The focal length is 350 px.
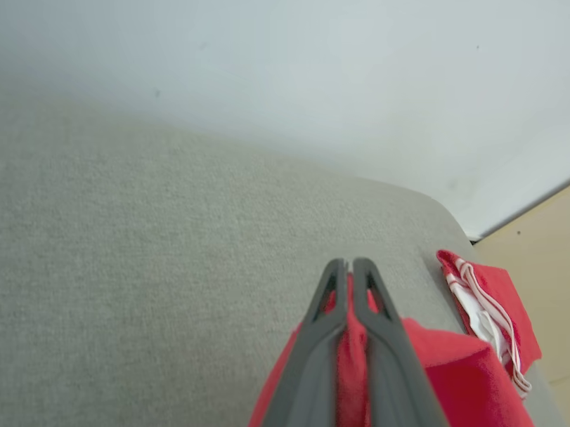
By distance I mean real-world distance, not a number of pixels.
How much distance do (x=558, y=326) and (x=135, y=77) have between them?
4.533 ft

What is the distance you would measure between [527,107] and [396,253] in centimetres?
57.8

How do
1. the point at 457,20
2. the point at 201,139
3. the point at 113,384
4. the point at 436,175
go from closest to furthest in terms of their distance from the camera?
the point at 113,384
the point at 201,139
the point at 457,20
the point at 436,175

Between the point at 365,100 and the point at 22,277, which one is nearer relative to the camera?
the point at 22,277

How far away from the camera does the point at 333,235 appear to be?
34.7 centimetres

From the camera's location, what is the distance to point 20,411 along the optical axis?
15.5 cm

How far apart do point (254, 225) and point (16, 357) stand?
0.558ft

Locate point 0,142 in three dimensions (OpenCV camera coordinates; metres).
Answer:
(-0.175, -0.044, 0.238)

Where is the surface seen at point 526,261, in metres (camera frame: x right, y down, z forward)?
(0.889, 0.179, 1.151)

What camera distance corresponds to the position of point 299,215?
340mm

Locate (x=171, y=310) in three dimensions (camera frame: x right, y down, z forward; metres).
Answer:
(-0.065, 0.057, 0.214)

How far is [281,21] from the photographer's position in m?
0.443

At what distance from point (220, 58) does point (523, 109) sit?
25.68 inches

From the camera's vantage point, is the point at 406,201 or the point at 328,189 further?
the point at 406,201

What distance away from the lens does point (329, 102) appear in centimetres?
57.3

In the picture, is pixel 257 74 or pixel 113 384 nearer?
pixel 113 384

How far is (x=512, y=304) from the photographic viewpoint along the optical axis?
39.9 cm

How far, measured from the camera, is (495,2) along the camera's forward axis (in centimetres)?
47.4

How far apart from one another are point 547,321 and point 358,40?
46.05 inches

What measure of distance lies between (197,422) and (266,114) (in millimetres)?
464

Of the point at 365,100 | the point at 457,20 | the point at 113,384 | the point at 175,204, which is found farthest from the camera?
the point at 365,100

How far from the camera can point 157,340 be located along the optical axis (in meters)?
0.199

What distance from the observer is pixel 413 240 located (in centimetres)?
43.6
